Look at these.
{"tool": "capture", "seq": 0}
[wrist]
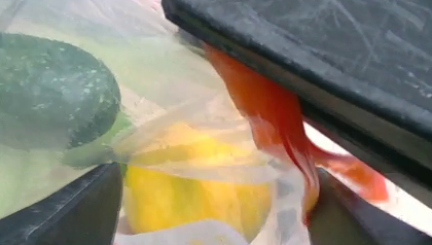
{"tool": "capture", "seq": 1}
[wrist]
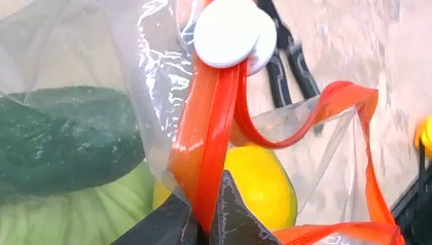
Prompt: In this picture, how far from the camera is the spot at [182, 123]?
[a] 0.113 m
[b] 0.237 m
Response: a

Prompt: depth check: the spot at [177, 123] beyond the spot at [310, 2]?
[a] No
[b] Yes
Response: a

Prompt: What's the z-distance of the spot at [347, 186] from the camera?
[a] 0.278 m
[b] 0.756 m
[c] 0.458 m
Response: c

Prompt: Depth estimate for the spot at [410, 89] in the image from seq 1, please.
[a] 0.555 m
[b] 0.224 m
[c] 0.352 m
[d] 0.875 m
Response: a

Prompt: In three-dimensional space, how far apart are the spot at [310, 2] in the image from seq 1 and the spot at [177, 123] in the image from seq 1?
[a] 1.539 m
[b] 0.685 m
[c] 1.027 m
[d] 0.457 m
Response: d

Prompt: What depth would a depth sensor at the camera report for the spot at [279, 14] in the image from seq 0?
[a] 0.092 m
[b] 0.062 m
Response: b

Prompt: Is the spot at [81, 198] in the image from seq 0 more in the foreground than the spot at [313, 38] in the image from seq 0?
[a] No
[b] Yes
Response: a

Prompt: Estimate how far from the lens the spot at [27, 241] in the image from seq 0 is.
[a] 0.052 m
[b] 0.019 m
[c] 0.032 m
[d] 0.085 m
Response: d

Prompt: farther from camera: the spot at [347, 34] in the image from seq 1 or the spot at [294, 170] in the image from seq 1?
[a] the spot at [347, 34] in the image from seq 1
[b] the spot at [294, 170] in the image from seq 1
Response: a

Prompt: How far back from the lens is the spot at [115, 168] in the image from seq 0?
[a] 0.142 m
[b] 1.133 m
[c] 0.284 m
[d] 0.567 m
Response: a

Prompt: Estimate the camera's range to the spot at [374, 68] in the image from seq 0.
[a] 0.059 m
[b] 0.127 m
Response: a

